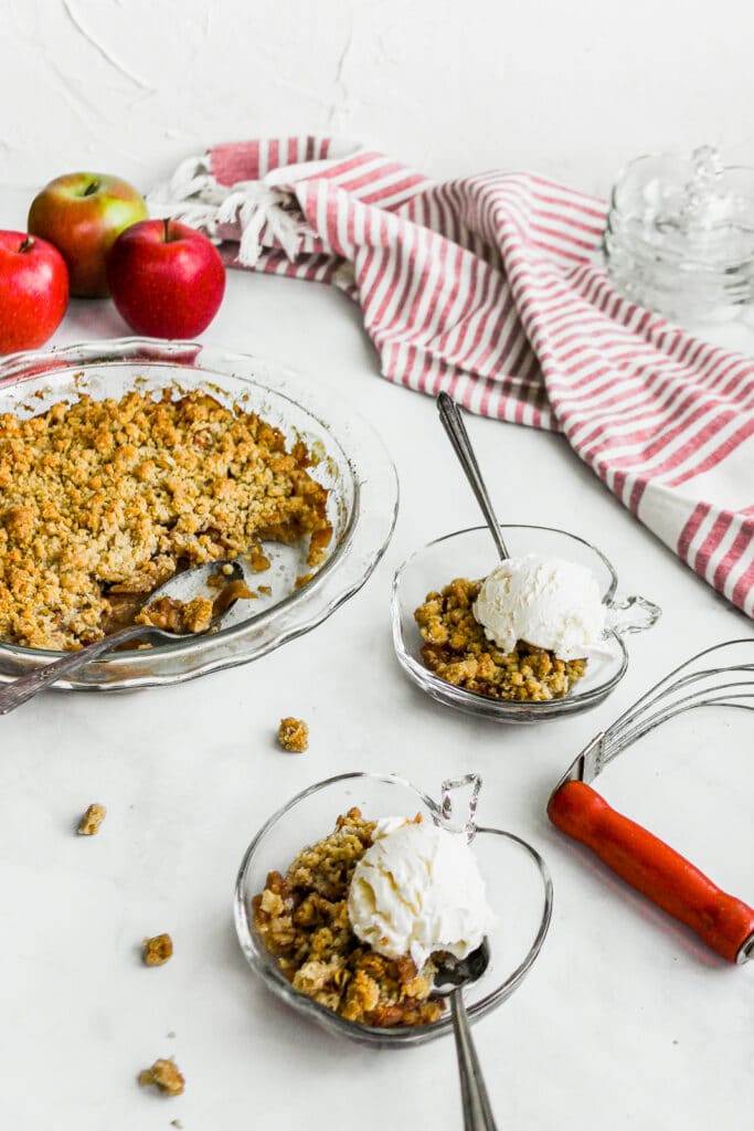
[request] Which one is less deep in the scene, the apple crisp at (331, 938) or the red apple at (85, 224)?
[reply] the apple crisp
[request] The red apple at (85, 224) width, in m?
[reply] Maybe 0.075 metres.
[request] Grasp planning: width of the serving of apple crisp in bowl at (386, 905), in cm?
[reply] About 12.0 centimetres, judging by the image.
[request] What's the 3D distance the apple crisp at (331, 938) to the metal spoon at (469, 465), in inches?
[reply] Looks like 11.2 inches.
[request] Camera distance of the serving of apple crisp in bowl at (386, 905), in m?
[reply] I'd say 0.609 metres.
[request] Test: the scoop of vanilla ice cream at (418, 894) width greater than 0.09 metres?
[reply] No
